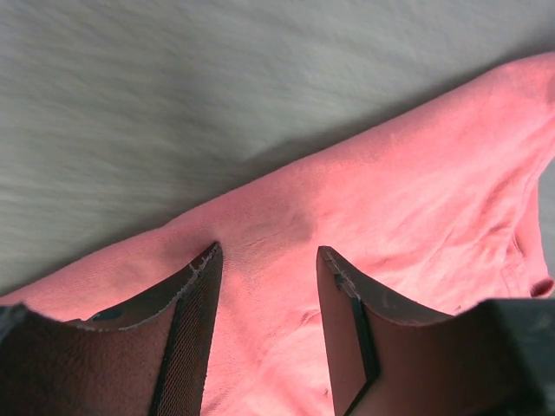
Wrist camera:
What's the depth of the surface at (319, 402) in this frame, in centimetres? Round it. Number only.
21
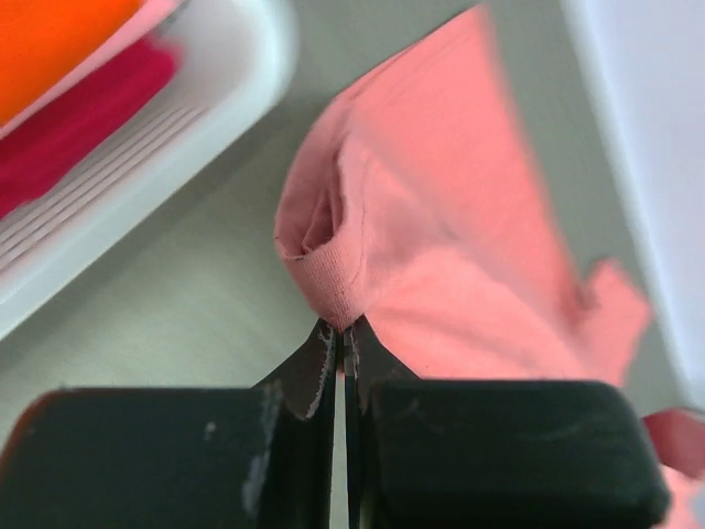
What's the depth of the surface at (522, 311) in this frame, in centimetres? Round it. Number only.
45
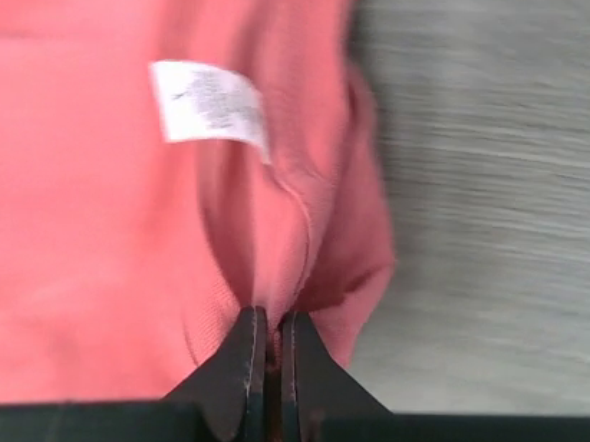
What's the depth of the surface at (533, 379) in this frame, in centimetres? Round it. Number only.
18
